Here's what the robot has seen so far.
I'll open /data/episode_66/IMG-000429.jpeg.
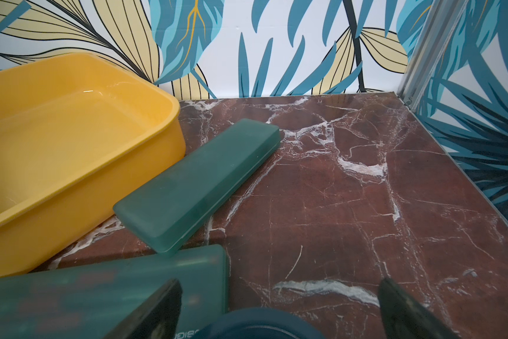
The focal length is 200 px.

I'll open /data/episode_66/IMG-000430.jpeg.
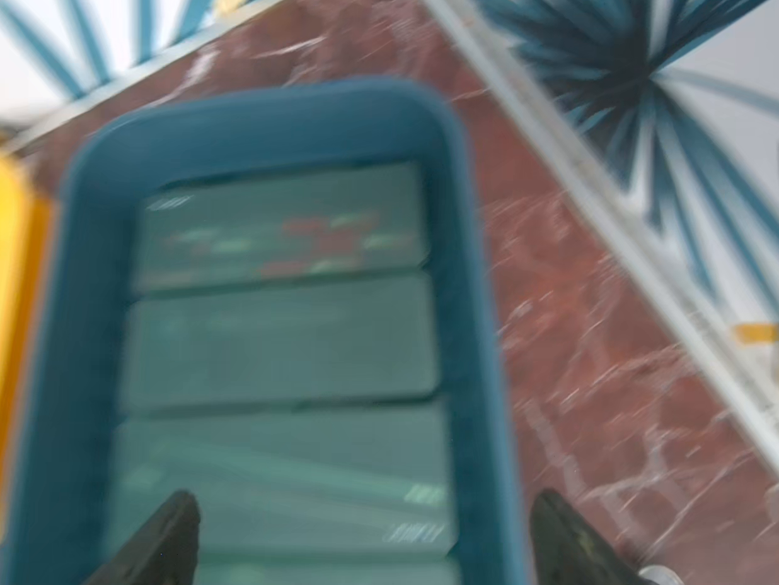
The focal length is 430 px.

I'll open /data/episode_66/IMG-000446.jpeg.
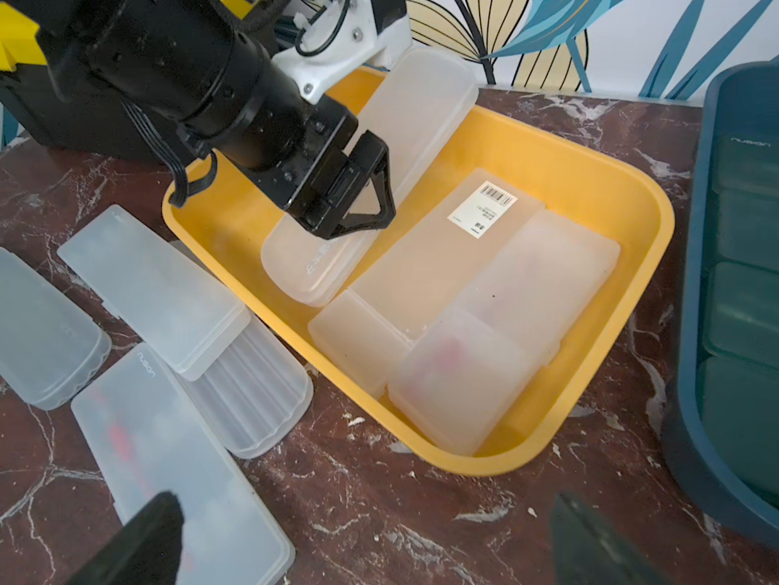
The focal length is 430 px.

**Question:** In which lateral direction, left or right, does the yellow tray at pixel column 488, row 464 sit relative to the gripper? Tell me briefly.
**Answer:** The answer is right.

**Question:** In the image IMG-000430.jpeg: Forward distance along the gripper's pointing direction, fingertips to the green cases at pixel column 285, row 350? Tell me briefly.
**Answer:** It's 15.9 centimeters.

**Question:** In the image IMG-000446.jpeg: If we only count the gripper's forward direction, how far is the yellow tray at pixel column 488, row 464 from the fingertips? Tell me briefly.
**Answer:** About 8.8 centimeters along the axis.

